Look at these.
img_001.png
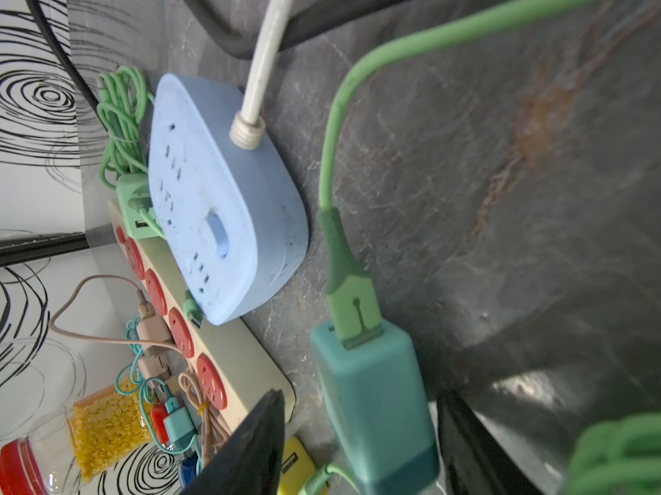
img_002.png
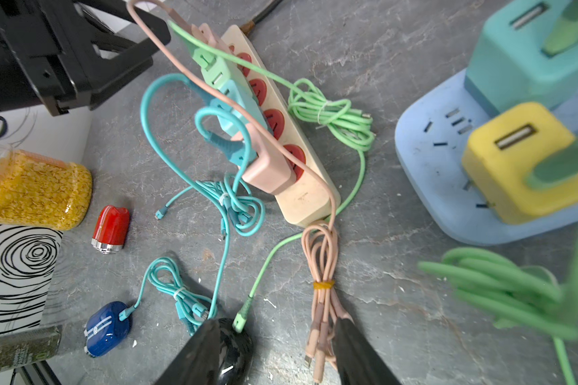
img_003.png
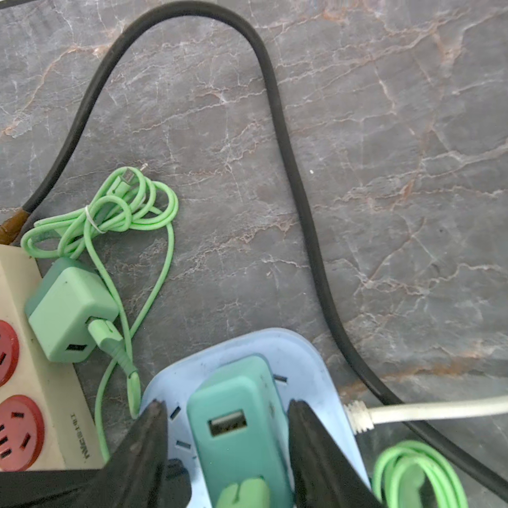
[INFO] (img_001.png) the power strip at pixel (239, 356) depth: 17.9 centimetres
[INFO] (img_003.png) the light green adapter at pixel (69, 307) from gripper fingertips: 11.0 centimetres
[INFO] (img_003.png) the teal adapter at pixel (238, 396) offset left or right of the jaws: right 0.3 centimetres
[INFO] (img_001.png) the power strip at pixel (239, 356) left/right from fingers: left 7.9 centimetres
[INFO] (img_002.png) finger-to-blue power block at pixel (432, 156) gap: 13.5 centimetres
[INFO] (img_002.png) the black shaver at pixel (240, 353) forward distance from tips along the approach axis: 6.1 centimetres
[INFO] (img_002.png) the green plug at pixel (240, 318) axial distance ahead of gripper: 8.1 centimetres
